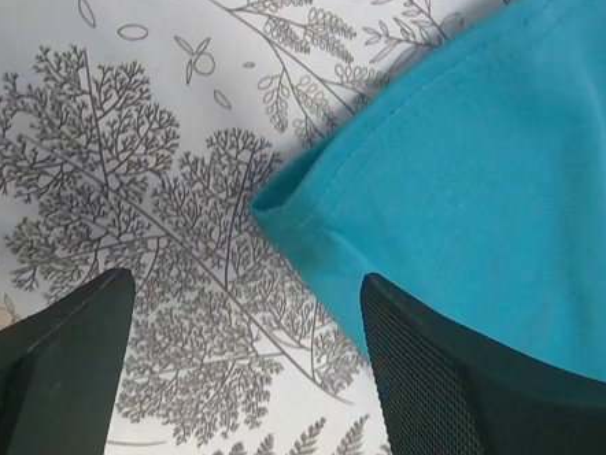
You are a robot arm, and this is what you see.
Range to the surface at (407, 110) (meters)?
0.162
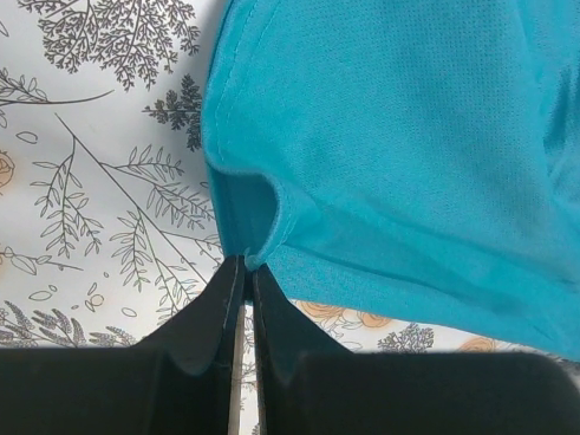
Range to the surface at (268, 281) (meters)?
0.120
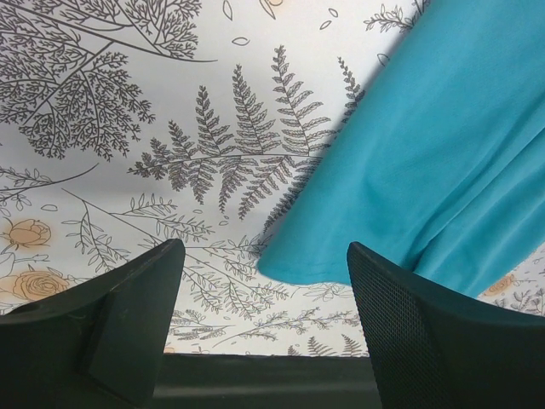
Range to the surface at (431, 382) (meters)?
0.073
